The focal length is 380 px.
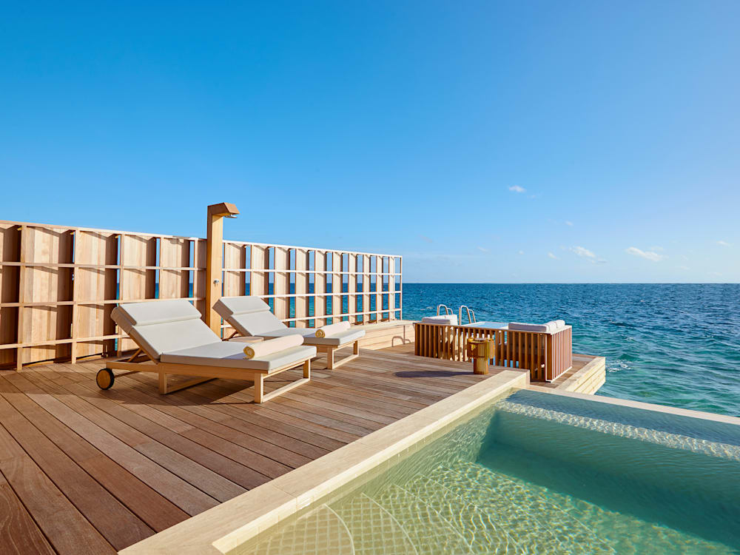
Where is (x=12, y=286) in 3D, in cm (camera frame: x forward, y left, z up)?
(422, 396, -10)

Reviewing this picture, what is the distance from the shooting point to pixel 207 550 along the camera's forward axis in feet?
4.22

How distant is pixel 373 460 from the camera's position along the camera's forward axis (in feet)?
6.78

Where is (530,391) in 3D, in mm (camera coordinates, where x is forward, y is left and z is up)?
(3672, -1555, -1098)

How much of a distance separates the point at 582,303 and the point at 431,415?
108ft

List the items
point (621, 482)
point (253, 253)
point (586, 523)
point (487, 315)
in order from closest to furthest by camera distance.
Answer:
point (586, 523), point (621, 482), point (253, 253), point (487, 315)

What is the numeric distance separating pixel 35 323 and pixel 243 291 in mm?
2601

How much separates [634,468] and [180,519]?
2550 millimetres

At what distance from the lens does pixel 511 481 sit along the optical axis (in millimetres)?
2217

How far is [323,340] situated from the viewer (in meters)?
4.20

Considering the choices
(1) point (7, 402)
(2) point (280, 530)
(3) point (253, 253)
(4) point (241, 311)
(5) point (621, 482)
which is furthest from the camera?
(3) point (253, 253)

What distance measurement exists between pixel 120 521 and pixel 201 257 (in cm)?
461

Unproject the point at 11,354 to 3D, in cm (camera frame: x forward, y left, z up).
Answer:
(425, 401, -86)

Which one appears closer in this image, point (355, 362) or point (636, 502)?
point (636, 502)

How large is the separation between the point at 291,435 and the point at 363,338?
5211mm

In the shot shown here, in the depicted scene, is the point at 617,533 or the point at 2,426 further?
the point at 2,426

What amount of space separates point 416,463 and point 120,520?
4.94 ft

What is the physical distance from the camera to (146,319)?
354cm

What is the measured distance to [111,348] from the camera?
4980mm

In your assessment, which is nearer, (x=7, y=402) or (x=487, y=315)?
(x=7, y=402)

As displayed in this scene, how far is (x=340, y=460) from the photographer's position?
200 centimetres

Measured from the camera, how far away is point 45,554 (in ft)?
4.15

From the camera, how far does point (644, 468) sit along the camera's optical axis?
2.35 meters
